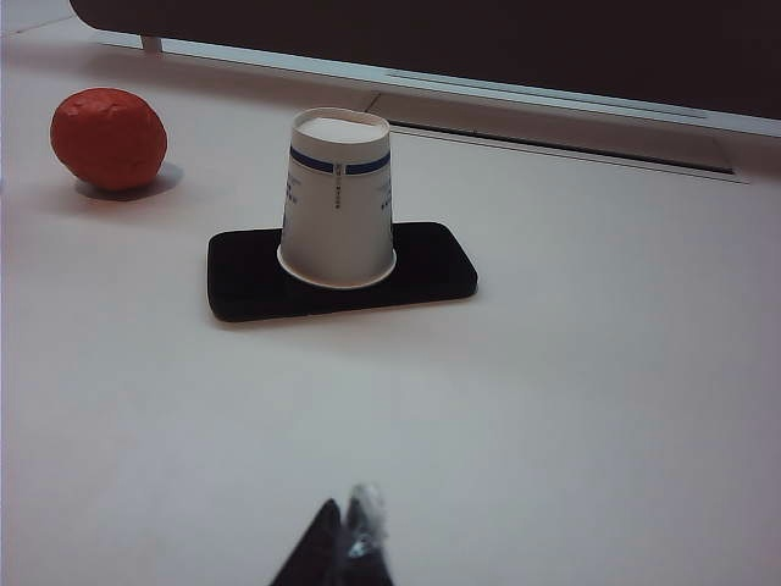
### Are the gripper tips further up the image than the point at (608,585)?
yes

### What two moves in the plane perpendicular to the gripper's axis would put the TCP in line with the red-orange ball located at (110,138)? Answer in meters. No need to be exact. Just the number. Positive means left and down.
+0.20, +0.03

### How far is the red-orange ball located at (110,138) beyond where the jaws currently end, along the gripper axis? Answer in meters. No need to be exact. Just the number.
0.32

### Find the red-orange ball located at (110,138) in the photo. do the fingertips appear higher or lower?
lower

